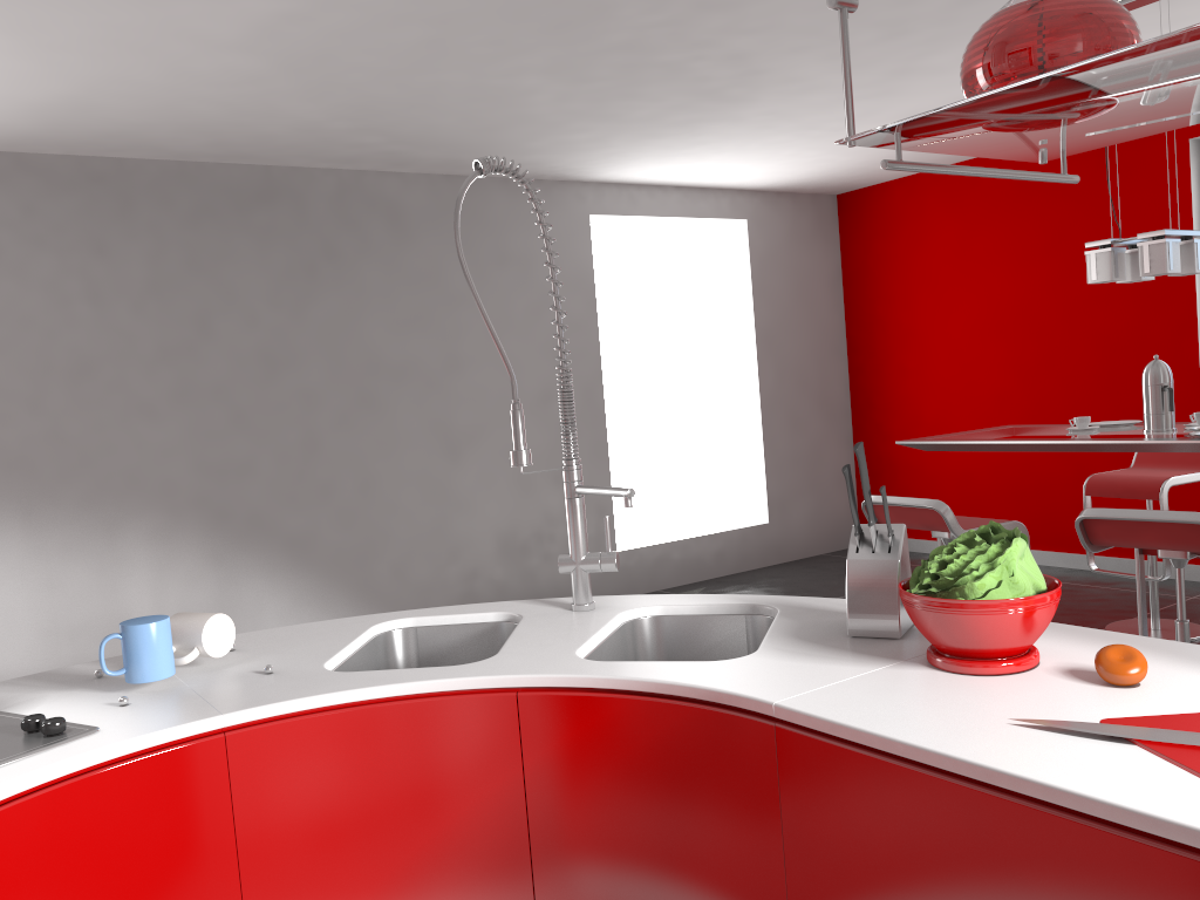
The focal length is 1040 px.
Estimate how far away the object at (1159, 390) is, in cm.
388.0
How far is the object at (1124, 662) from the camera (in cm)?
139.8
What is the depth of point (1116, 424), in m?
4.32
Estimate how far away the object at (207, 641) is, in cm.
189.5
